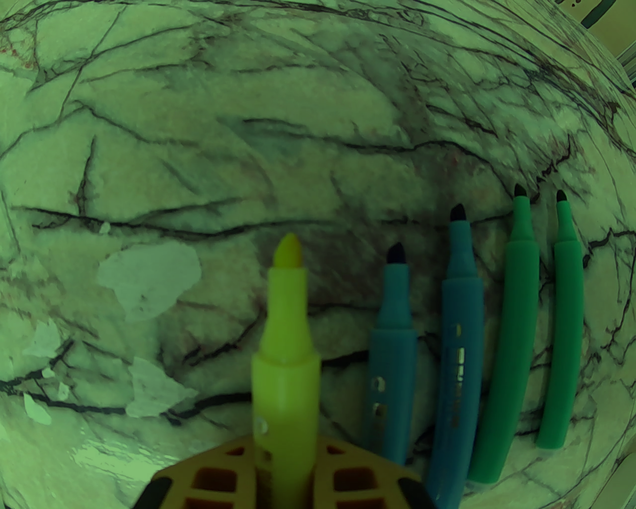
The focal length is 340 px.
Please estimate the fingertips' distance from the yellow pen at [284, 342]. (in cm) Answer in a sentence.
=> From the end effector fingertips to the yellow pen at [284, 342] it is 3.7 centimeters.
